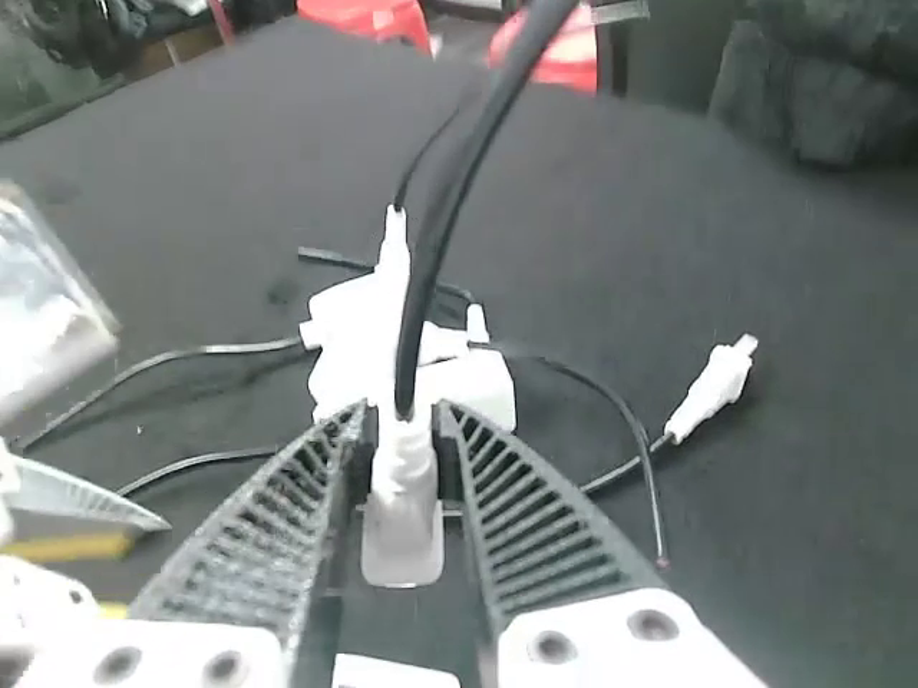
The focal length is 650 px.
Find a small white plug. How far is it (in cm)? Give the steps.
Location: (719, 386)
Endpoints: (696, 378), (734, 402)
Span in pixels = sqrt((734 - 696)^2 + (402 - 378)^2) = 45 px
True span ≈ 1.7 cm
Depth = focal length * true span / span in pixels = 650 * 1.7 / 45 = 24.6 cm
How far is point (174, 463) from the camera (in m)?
0.270
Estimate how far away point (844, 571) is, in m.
0.208
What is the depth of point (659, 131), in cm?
41.8
